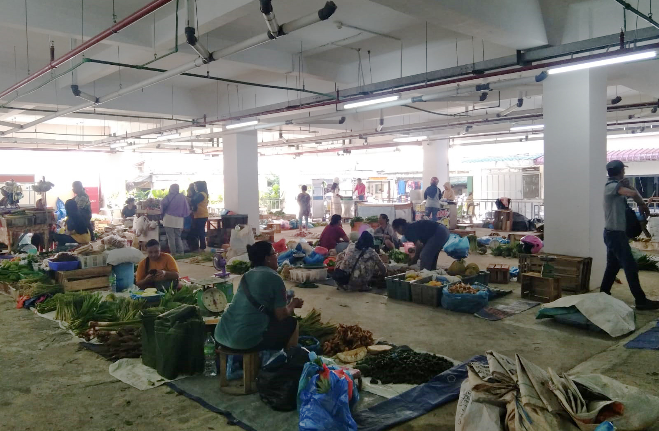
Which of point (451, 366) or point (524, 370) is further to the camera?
point (451, 366)

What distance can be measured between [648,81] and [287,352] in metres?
10.4

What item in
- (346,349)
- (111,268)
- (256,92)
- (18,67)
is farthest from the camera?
(256,92)

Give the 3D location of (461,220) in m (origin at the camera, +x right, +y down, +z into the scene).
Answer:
(6.13, 0.21, 22.64)

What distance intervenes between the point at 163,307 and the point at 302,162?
101ft

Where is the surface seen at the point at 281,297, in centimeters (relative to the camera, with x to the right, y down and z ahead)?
(-43, 74, 438)

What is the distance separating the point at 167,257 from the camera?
25.3 ft

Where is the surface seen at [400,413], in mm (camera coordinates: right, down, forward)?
(576, 1609, 3961)

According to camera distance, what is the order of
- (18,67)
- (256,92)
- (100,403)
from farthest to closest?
(256,92) → (18,67) → (100,403)

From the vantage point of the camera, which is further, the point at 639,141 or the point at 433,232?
the point at 639,141

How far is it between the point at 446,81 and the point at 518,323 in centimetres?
427

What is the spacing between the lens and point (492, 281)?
30.1ft

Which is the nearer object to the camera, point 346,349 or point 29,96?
point 346,349

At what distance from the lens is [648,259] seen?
10211 mm

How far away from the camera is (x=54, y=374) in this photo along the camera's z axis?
16.3ft

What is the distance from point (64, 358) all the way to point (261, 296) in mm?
2767

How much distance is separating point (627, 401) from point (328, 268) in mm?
7029

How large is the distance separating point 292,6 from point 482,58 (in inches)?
166

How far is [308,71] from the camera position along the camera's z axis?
436 inches

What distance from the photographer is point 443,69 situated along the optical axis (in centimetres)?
843

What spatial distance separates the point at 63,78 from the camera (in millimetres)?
12320

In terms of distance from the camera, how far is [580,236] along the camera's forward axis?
8297 millimetres

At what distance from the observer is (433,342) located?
5.82m
